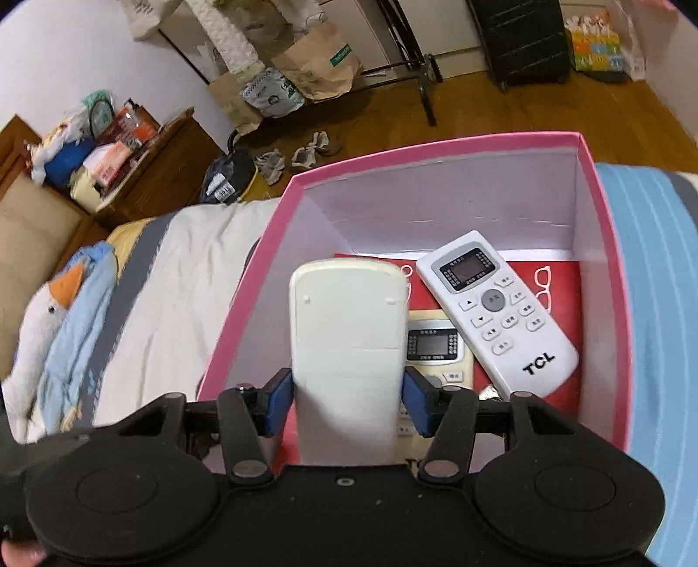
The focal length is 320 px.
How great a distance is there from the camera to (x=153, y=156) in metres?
0.790

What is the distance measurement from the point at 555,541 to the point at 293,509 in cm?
4.4

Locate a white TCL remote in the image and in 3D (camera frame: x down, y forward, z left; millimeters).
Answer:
[497,314], at (7, 183, -92)

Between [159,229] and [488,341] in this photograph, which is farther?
[159,229]

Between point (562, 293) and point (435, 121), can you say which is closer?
point (562, 293)

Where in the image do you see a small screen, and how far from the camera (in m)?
[434, 349], 0.201 m

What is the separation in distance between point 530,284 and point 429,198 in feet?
0.299

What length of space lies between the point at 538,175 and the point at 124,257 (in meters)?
0.786

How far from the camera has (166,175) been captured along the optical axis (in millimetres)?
848

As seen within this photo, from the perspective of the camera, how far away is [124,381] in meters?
0.410

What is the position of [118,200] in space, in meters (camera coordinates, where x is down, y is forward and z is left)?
(-0.290, 0.716, 0.651)

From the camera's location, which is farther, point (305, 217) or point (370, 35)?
point (370, 35)

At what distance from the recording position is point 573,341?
0.170 m

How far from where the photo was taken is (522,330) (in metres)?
0.173

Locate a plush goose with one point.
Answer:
(48, 332)

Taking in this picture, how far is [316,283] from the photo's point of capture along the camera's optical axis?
0.117 meters

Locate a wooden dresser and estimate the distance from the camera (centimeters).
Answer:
[144, 162], 76.4 centimeters

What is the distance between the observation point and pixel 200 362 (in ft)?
1.121

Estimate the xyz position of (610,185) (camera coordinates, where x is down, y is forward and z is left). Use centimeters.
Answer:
(-10.9, 21.2, -24.5)

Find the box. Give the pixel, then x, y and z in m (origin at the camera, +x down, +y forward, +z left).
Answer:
(436, 148), at (-0.093, 0.174, -0.054)

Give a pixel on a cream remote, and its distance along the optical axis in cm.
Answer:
(347, 332), 11.9 cm

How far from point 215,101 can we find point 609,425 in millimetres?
1712

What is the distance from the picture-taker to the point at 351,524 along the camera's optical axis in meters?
0.044
